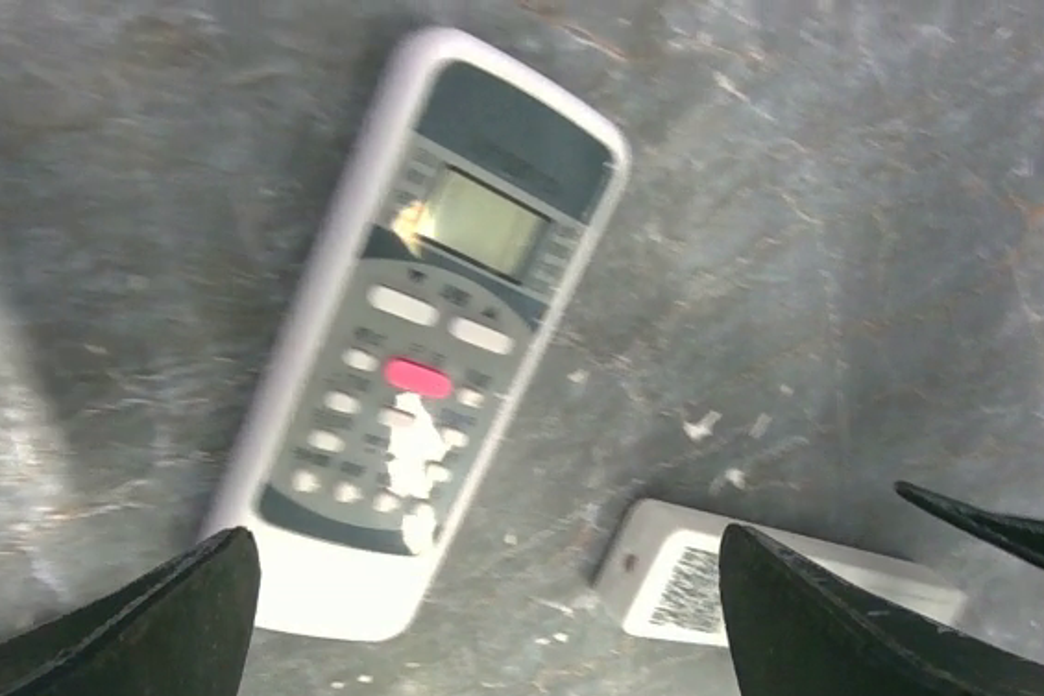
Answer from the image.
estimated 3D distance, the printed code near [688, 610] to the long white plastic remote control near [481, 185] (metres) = 0.135
